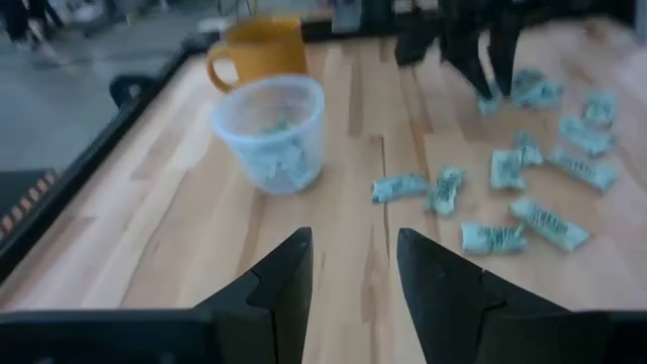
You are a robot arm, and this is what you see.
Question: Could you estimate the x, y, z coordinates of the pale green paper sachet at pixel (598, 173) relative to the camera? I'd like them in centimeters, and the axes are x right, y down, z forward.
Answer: 24.9, -1.1, 29.5

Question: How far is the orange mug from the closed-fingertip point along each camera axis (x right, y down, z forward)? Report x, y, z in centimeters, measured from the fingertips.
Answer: -8.5, -18.5, 28.3

